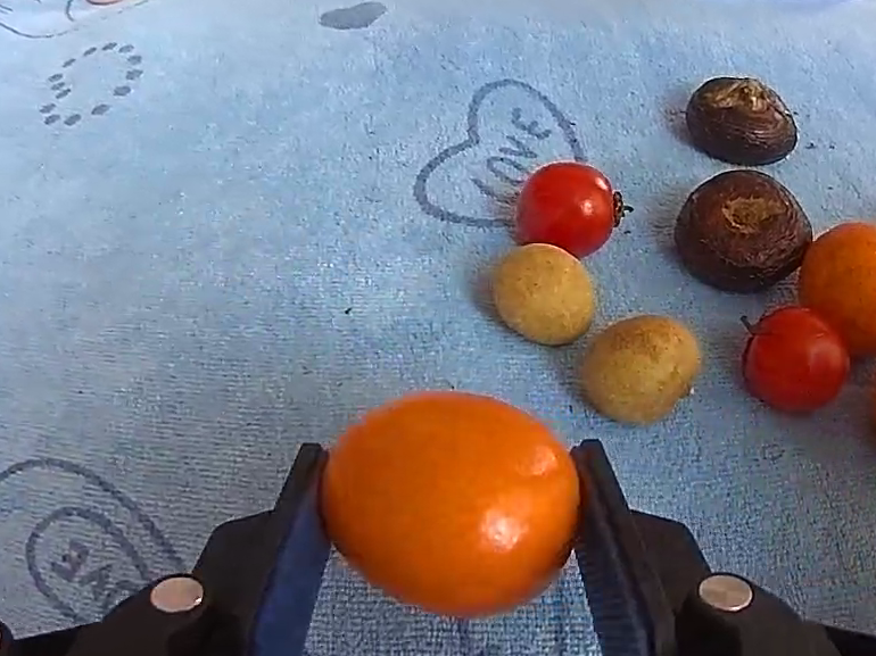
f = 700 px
Would cropping away the right half of this picture keep the part of the blue cloth near <31, 318> in view? -> yes
An arrow drawn on the photo from the small red tomato near <795, 359> to the small yellow fruit near <543, 288> points which way horizontally, right or left? -> left
Would the small red tomato near <795, 359> have to shift left in the image to move horizontally toward the small yellow fruit near <543, 288>? -> yes
Suppose the blue cloth near <31, 318> moved straight down the image without any sideways drift. Would it end up in the right half of the frame? -> no
